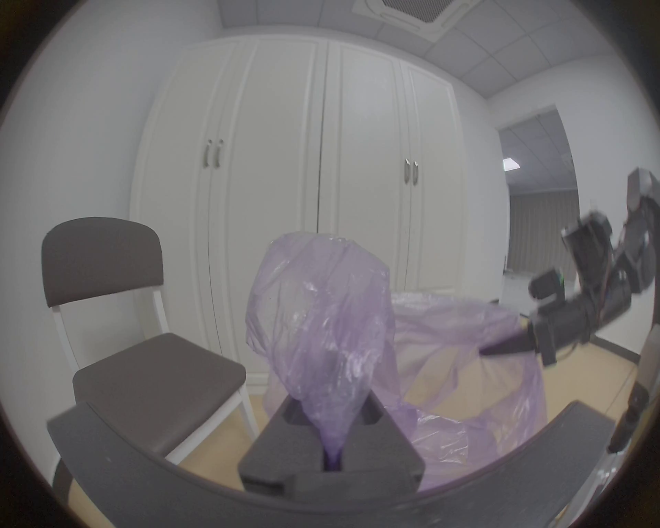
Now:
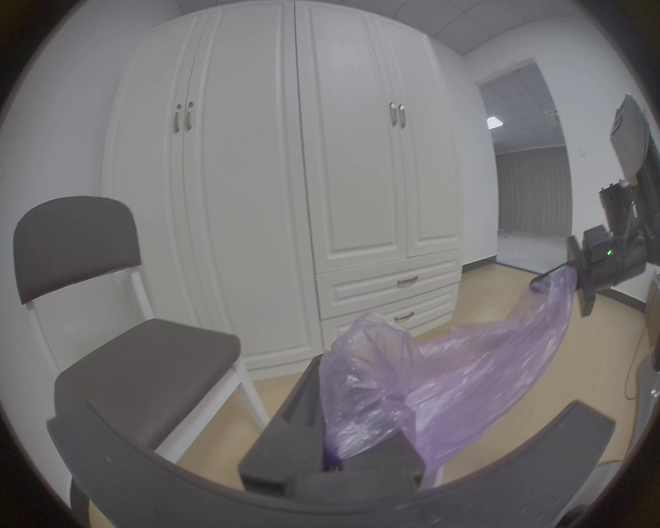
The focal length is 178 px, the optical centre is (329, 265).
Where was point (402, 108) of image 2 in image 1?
[416, 165]
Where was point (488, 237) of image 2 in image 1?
[492, 280]
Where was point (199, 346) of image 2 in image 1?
[213, 371]
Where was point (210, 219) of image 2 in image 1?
[229, 254]
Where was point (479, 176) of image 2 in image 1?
[489, 220]
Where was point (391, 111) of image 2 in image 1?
[405, 167]
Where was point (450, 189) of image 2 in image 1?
[453, 243]
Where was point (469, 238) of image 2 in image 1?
[472, 281]
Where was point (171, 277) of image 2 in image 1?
[188, 296]
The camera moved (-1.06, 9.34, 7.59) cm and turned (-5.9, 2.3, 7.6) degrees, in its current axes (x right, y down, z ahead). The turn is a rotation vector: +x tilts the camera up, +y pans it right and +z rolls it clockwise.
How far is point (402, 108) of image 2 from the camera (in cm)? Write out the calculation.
In image 1: (416, 165)
Lens distortion: too large to triangulate
Depth by eye ≈ 56.4 cm
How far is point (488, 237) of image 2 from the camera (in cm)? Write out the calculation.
In image 1: (492, 280)
Lens distortion: too large to triangulate
Depth by eye ≈ 170.2 cm
